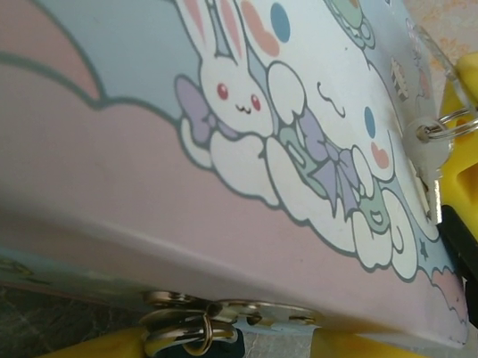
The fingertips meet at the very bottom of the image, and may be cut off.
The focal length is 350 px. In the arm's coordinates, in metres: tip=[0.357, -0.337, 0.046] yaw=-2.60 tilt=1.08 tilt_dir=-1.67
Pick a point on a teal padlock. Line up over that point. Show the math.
Teal padlock: pixel (194, 354)
Spot straight below the gripper: (231, 344)
Offset right in the picture: about -0.020 m
Offset up in the picture: about -0.002 m
Picture right, in the arm's axes = (cos(yaw), sin(yaw)) = (cos(-2.60), sin(-2.60)) = (-0.857, -0.516)
Picture up, in the arm's axes = (-sin(yaw), cos(yaw)) = (0.516, -0.857)
Move = offset right * picture right + offset up * picture up = -0.020 * (-0.857, -0.516) + (-0.002) * (0.516, -0.857) = (0.016, 0.012) m
Goal = tip + move = (0.357, -0.337) + (0.016, 0.012) = (0.373, -0.325) m
Distance to move = sqrt(0.016^2 + 0.012^2) = 0.02000 m
Lined up to begin with (within 0.02 m)? 0.02000 >= 0.02, so no
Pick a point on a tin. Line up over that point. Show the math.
Tin: pixel (80, 160)
Spot straight below the gripper: (231, 344)
Offset right in the picture: about -0.060 m
Offset up in the picture: about 0.019 m
Picture right, in the arm's axes = (cos(yaw), sin(yaw)) = (cos(-2.60), sin(-2.60)) = (-0.857, -0.516)
Picture up, in the arm's axes = (-sin(yaw), cos(yaw)) = (0.516, -0.857)
Move = offset right * picture right + offset up * picture up = -0.060 * (-0.857, -0.516) + 0.019 * (0.516, -0.857) = (0.061, 0.015) m
Goal = tip + move = (0.357, -0.337) + (0.061, 0.015) = (0.418, -0.322) m
Distance to move = sqrt(0.061^2 + 0.015^2) = 0.063 m
Lined up to begin with (within 0.02 m)? 0.063 >= 0.02, so no
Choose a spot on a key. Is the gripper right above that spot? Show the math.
Key: pixel (432, 153)
Spot straight below the gripper: (231, 344)
Offset right in the picture: about 0.025 m
Offset up in the picture: about 0.048 m
Picture right, in the arm's axes = (cos(yaw), sin(yaw)) = (cos(-2.60), sin(-2.60)) = (-0.857, -0.516)
Picture up, in the arm's axes = (-sin(yaw), cos(yaw)) = (0.516, -0.857)
Move = offset right * picture right + offset up * picture up = 0.025 * (-0.857, -0.516) + 0.048 * (0.516, -0.857) = (0.003, -0.054) m
Goal = tip + move = (0.357, -0.337) + (0.003, -0.054) = (0.360, -0.391) m
Distance to move = sqrt(0.003^2 + (-0.054)^2) = 0.054 m
Lined up (within 0.02 m)? 0.054 >= 0.02, so no
